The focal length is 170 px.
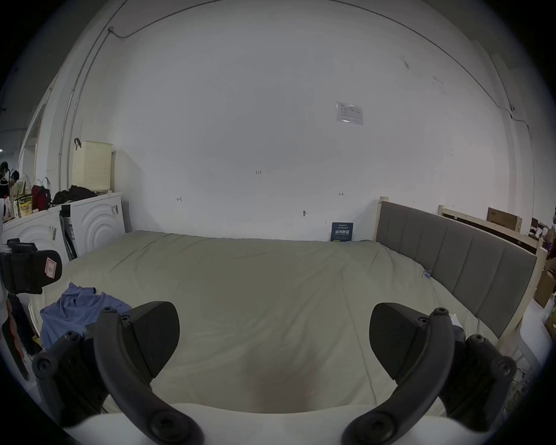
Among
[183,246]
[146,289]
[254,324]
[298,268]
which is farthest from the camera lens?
[183,246]

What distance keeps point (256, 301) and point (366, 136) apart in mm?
1326

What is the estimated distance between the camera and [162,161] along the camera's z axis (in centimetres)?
114.1

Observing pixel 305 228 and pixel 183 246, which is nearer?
pixel 183 246

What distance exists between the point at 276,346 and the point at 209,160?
1.215 metres

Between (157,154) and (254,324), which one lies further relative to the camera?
(157,154)

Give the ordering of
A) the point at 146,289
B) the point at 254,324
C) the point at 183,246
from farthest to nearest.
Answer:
the point at 183,246 → the point at 146,289 → the point at 254,324

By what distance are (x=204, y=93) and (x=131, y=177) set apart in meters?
0.994

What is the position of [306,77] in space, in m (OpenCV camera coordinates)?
(0.223, -1.121, 1.001)

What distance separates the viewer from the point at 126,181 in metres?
1.168

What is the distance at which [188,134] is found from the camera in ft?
3.608

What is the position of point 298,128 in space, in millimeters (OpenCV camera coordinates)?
(148, -675, 1104)

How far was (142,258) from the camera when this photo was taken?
72.8 centimetres

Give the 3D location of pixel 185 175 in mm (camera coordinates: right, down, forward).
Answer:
(-712, -363, 1173)

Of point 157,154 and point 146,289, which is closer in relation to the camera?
point 146,289

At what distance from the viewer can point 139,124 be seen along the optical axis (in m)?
1.053

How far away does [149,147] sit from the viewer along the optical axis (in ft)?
3.638

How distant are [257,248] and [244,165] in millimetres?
596

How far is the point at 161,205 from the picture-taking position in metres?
1.221

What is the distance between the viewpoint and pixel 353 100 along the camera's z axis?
103.8 cm

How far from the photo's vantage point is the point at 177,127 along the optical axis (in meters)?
1.082

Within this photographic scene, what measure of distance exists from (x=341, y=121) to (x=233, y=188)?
95.3 centimetres

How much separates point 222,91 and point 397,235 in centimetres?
160.9
